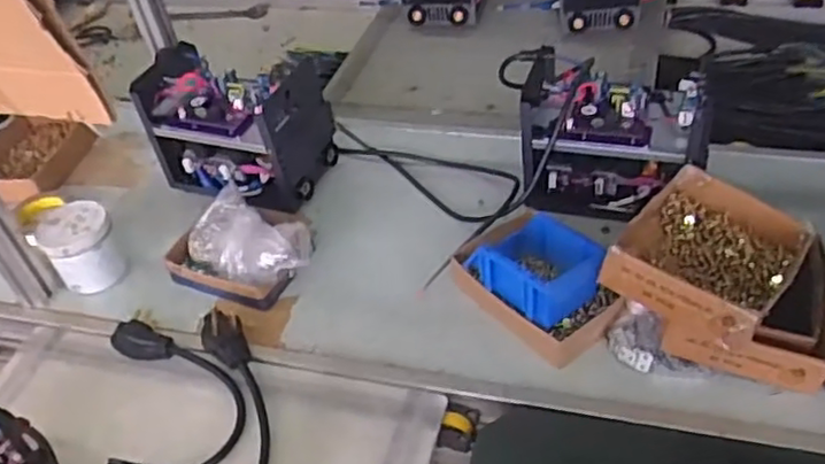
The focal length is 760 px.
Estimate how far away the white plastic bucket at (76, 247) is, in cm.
107.4
